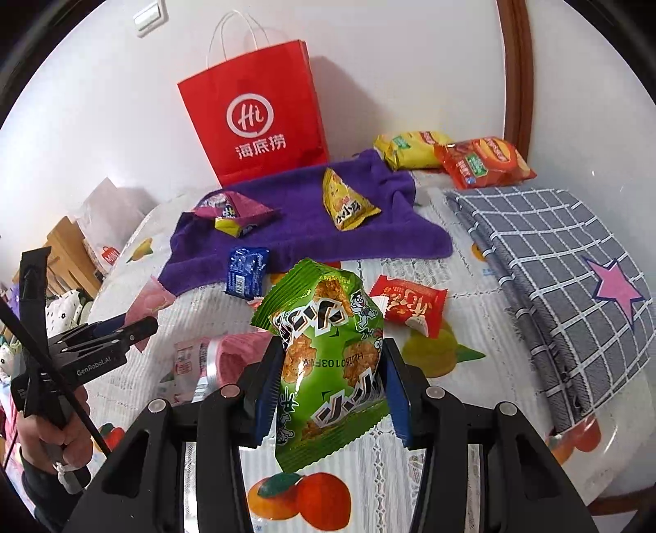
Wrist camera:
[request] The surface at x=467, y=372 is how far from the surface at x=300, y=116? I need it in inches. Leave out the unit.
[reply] 17
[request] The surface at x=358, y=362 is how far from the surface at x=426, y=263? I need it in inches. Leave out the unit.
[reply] 8
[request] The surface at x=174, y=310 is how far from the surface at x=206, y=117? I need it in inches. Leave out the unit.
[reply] 13
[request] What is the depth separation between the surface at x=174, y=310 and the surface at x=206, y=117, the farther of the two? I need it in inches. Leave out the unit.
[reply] 2
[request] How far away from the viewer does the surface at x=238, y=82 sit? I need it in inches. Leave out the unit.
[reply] 12
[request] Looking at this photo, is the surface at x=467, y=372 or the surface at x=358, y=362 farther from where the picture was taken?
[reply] surface at x=467, y=372
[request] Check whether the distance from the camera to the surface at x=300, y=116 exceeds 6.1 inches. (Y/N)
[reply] Y.
